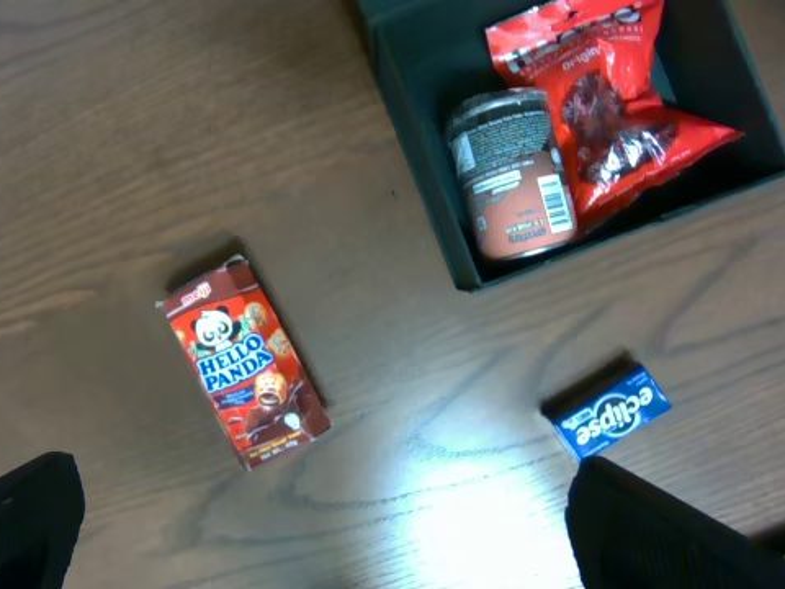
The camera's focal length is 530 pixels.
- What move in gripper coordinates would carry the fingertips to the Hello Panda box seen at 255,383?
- You'd move 45 mm left, 156 mm down and 247 mm forward.
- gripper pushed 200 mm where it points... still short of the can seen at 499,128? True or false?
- True.
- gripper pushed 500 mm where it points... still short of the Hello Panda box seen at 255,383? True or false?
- False.
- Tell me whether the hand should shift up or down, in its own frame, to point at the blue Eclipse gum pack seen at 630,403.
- Go down.
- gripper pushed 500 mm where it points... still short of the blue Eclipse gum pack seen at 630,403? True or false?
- False.
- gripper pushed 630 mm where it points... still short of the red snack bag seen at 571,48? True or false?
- False.
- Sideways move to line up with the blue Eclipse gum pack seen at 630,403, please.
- Looks like 223 mm right.
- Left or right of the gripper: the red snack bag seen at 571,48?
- right
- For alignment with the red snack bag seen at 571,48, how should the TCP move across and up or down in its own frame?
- Aligning the claw with the red snack bag seen at 571,48 in the gripper frame takes 172 mm right and 64 mm up.
